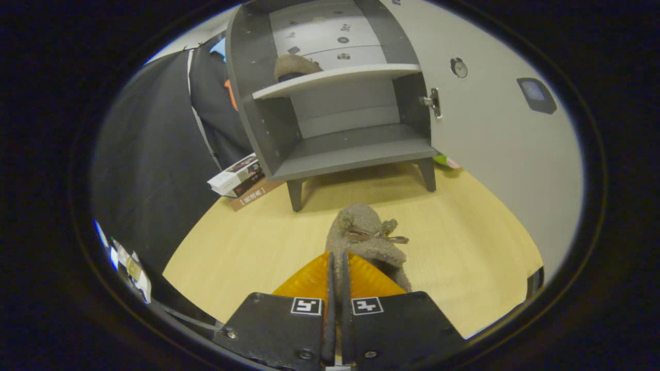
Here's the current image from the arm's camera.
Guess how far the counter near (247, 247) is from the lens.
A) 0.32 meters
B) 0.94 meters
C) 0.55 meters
A
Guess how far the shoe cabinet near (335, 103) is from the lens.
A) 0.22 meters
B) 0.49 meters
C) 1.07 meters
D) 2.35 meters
B
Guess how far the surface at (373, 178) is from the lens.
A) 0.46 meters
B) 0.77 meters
A
